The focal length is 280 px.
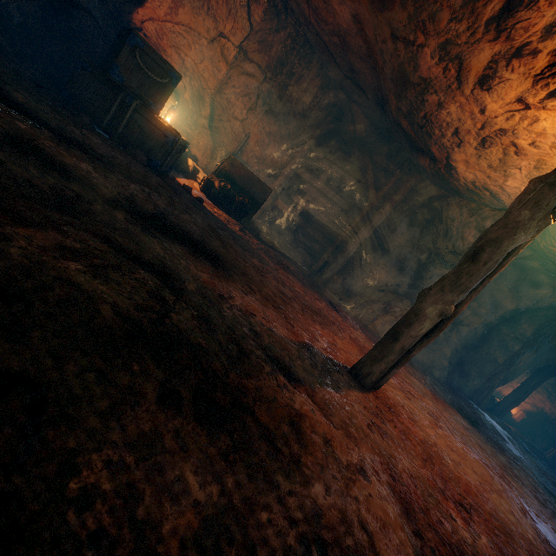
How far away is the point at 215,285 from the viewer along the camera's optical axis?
2.91 meters

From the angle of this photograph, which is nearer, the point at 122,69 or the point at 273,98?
the point at 122,69

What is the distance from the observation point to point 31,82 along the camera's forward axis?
4.57 metres

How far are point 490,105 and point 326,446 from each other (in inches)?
234

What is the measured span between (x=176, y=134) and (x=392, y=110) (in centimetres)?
492

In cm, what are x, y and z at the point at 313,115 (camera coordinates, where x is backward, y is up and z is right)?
(-986, 575, 125)

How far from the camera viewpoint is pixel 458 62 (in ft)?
14.3

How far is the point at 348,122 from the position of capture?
9.45 meters

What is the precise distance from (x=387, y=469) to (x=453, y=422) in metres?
4.12

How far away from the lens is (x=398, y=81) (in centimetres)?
557

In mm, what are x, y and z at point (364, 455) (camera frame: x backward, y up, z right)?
(-2082, -1331, 647)

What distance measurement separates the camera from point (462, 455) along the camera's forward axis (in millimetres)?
3707

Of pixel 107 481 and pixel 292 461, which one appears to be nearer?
pixel 107 481

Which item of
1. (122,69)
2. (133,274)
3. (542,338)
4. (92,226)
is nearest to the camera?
(133,274)

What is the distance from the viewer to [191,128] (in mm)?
9320

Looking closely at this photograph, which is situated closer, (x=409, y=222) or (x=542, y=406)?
(x=409, y=222)

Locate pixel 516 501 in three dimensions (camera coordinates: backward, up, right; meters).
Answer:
(-3.53, -2.84, 3.03)

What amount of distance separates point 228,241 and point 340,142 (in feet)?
24.4

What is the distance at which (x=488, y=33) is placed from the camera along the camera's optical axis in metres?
3.75

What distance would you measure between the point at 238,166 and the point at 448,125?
16.1 feet

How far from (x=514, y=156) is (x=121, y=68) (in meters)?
7.60

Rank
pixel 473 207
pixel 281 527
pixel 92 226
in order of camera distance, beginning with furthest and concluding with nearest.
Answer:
pixel 473 207 > pixel 92 226 > pixel 281 527

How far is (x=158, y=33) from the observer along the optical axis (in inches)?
306
